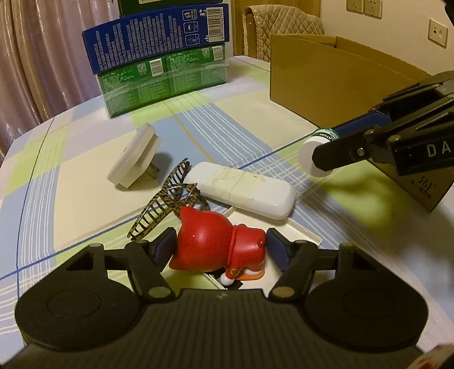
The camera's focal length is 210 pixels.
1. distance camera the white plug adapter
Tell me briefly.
Close to 194 millimeters.
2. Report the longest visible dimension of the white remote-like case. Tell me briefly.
Estimated 110 millimeters.
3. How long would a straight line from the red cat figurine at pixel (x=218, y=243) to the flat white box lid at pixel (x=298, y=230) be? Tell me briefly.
Somewhere around 87 millimeters.
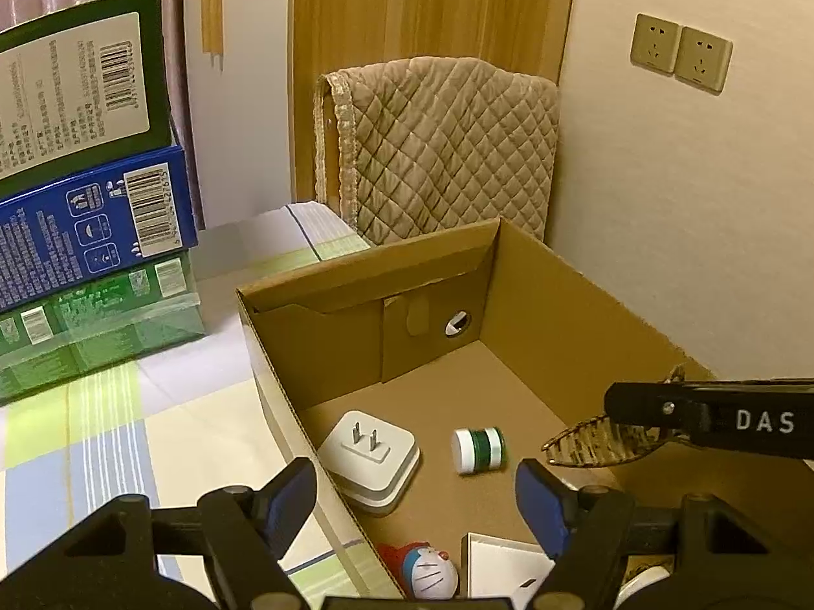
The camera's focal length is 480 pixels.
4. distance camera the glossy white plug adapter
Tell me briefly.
Close to 312 millimeters.
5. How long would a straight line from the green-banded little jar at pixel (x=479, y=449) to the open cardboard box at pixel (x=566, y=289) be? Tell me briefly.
Somewhere around 129 millimeters.
